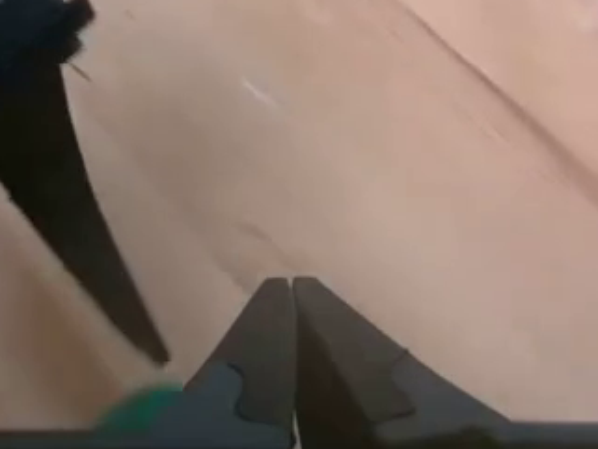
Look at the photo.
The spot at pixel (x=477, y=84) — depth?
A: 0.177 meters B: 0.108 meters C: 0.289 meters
A
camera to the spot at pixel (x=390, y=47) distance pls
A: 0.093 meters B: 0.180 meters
B
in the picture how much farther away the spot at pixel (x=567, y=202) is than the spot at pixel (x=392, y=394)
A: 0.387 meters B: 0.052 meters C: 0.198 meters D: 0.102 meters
D
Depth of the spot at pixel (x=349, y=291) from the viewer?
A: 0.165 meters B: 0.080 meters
A
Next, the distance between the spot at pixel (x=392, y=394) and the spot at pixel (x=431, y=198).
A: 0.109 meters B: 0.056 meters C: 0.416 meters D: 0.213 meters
A
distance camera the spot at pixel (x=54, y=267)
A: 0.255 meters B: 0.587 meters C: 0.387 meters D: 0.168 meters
D
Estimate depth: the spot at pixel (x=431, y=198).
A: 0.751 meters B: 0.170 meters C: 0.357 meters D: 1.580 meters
B
